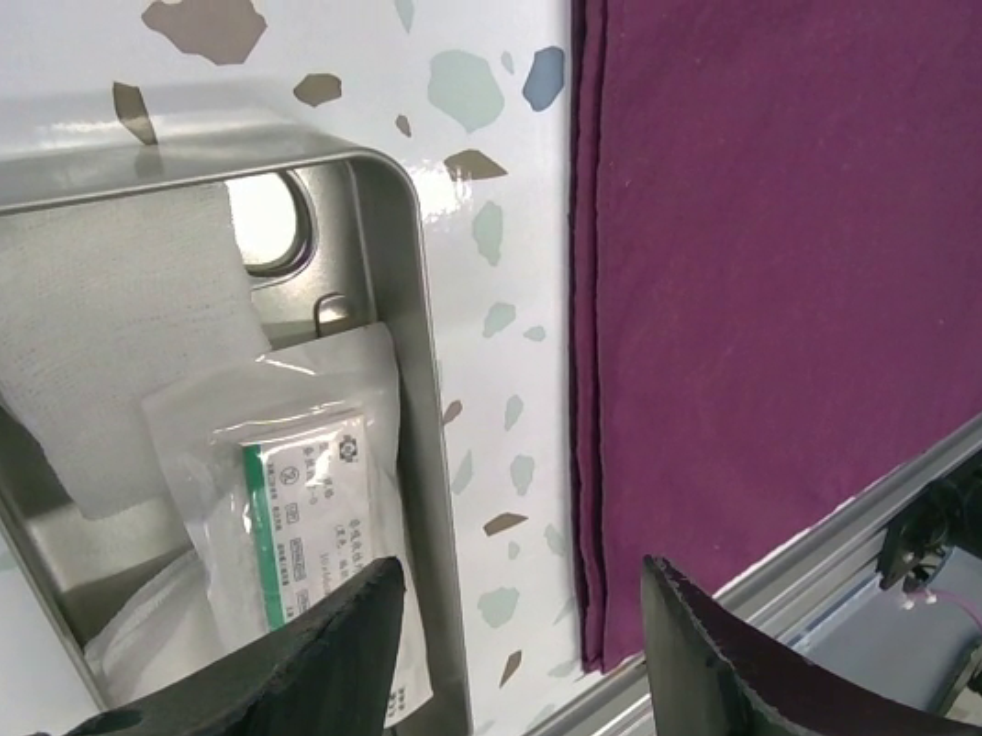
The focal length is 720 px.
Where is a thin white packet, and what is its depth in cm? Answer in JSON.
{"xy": [276, 445], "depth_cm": 16.1}
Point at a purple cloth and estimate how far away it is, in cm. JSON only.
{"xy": [821, 184], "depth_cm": 27.1}
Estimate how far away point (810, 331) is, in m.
0.314
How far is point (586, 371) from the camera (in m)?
0.232
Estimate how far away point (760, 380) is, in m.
0.306
